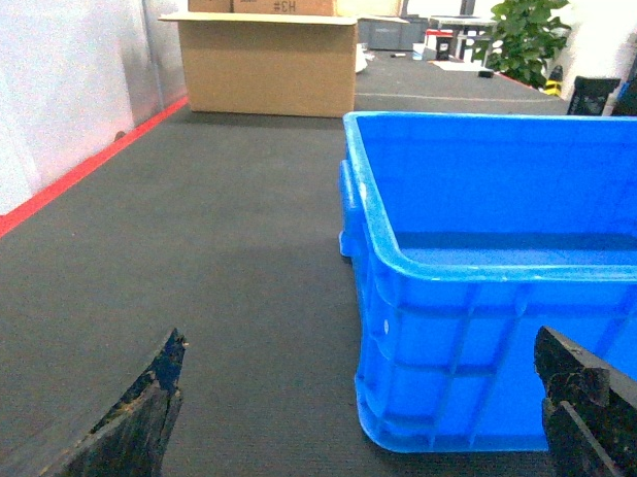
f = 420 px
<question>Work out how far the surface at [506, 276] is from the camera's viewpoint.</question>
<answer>The camera sees the surface at [506, 276] at a depth of 0.222 m.</answer>
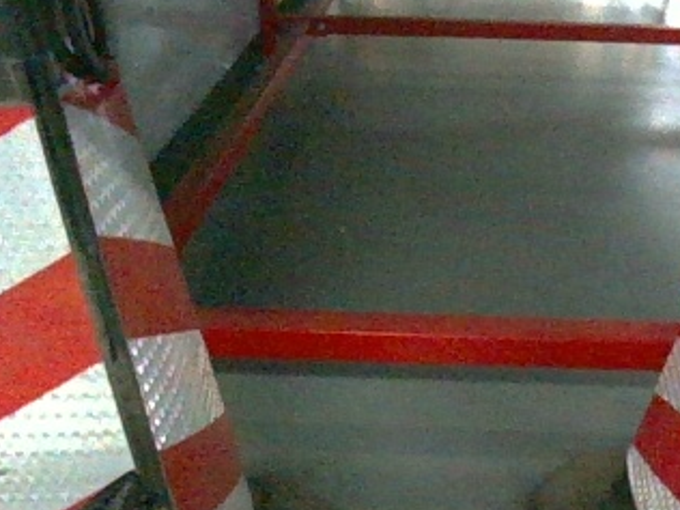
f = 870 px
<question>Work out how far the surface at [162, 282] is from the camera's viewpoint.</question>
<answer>The camera sees the surface at [162, 282] at a depth of 0.534 m.</answer>
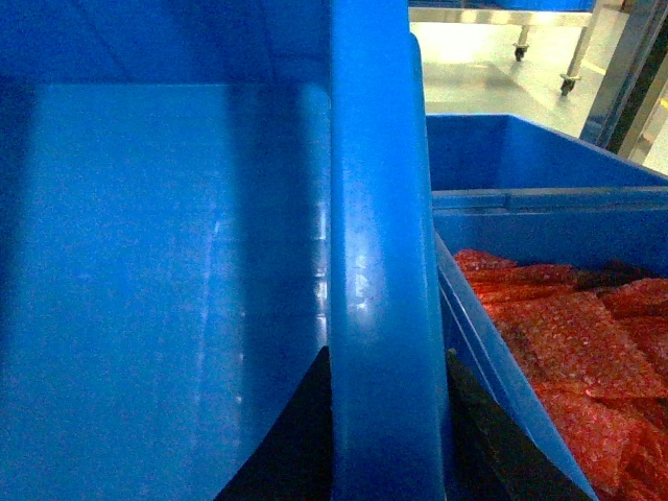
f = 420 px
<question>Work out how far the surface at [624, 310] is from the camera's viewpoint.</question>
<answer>The camera sees the surface at [624, 310] at a depth of 0.434 m.</answer>
